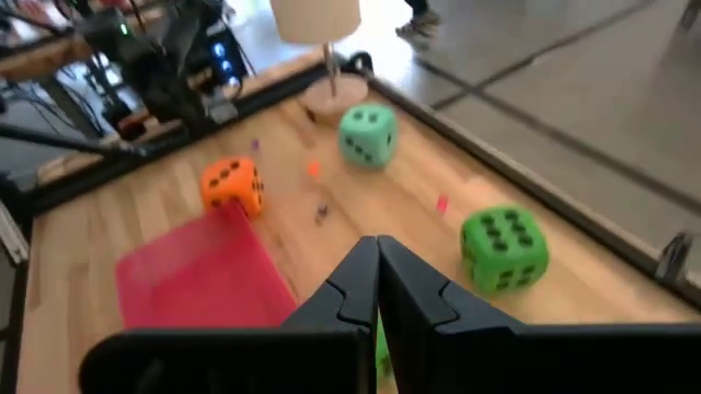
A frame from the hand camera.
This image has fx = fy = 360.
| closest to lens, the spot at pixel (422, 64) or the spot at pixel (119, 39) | the spot at pixel (119, 39) |
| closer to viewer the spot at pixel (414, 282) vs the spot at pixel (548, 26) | the spot at pixel (414, 282) |
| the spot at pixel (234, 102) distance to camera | 83.9 centimetres |
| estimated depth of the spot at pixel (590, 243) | 46.1 centimetres |
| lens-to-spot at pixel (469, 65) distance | 241.7 centimetres |
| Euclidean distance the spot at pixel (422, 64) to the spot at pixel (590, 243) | 231.1 centimetres |
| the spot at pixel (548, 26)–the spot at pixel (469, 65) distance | 74.4 centimetres |
